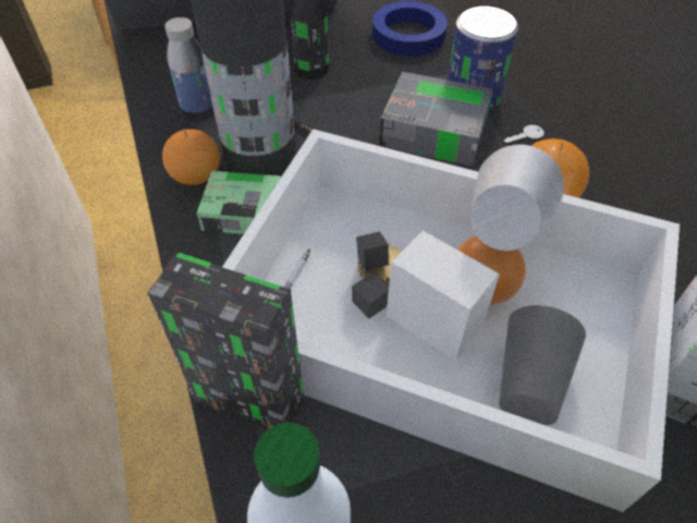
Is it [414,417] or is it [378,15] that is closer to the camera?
[414,417]

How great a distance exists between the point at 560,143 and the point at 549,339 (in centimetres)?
25.1

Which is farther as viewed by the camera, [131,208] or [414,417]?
[131,208]

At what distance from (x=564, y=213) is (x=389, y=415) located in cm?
27.0

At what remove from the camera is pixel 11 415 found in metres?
0.785

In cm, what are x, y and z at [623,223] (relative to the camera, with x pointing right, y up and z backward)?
(26.7, 3.6, -59.2)

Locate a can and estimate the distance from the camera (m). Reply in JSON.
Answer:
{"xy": [484, 49], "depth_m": 0.728}

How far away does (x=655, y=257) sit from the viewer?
1.933 ft

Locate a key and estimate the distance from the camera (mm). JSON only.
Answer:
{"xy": [527, 133], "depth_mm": 774}

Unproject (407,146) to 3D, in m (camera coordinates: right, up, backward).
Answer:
(0.073, 0.141, -0.748)

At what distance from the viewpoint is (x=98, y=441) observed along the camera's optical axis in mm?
1169

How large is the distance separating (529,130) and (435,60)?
0.626 ft

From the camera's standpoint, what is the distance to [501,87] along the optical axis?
78.5 centimetres

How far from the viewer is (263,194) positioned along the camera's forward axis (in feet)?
2.197

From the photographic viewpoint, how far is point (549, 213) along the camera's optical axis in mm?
544

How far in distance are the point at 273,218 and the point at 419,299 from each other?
6.63 inches

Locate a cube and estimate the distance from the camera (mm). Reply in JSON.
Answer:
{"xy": [373, 251], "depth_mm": 599}

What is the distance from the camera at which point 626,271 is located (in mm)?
637

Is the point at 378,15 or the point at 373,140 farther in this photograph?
the point at 378,15

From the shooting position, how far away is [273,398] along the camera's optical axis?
18.65 inches
